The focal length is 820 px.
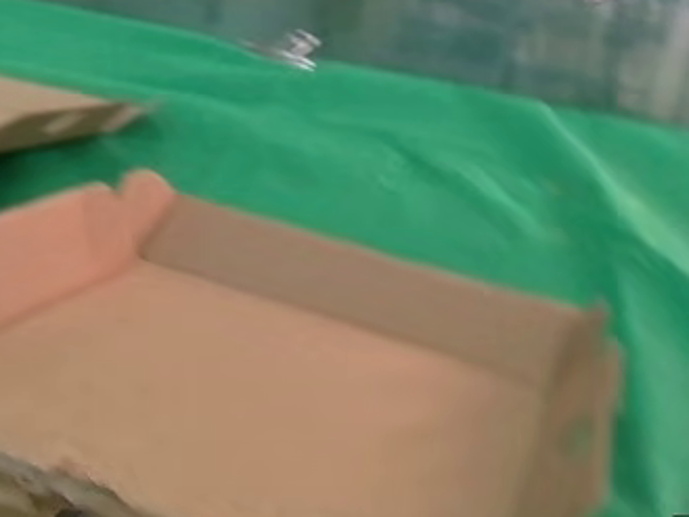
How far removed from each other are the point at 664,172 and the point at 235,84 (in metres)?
0.337

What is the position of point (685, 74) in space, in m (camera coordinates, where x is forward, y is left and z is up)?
(2.760, -1.173, 0.634)

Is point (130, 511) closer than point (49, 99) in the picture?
Yes

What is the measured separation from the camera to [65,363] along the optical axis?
340 mm

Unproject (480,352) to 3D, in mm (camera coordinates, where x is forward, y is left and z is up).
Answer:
(394, -65, -44)

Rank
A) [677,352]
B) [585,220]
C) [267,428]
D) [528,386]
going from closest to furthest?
[267,428]
[528,386]
[677,352]
[585,220]

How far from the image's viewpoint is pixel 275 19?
2.861 metres

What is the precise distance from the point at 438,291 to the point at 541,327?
5.3 centimetres

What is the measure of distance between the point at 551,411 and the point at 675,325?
0.127 m

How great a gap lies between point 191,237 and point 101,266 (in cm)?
5.5

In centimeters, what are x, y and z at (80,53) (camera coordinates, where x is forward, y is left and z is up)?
(67.8, 22.1, 17.2)

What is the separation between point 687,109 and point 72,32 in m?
2.244

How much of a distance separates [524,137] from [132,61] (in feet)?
1.072

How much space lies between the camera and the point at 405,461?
316 millimetres

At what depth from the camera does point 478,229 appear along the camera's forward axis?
1.654ft

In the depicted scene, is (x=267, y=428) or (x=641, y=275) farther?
(x=641, y=275)

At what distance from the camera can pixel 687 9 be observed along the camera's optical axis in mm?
3331

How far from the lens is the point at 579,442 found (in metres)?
0.295

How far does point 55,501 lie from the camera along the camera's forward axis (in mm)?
271

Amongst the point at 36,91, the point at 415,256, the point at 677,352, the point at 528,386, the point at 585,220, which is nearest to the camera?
the point at 528,386

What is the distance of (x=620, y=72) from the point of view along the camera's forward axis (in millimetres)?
2712

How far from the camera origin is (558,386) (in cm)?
37.4
